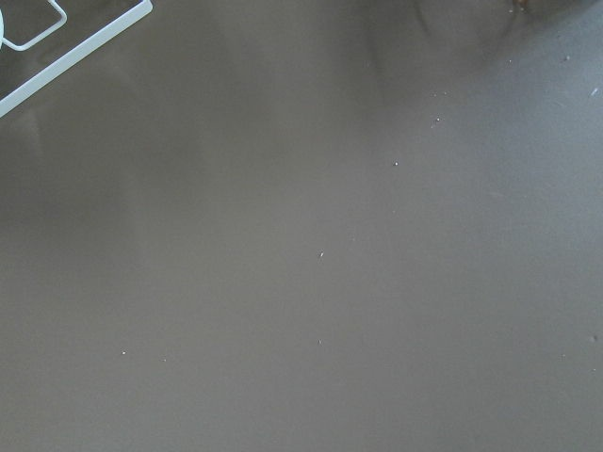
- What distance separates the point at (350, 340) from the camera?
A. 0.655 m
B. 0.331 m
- B
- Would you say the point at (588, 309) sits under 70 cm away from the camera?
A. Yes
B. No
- A
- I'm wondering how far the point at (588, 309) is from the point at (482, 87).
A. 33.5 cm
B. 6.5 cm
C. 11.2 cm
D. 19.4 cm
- D
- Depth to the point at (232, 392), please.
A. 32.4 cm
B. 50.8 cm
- A
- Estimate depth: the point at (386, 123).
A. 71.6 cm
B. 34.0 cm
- B
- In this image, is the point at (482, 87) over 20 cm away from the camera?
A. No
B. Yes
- B
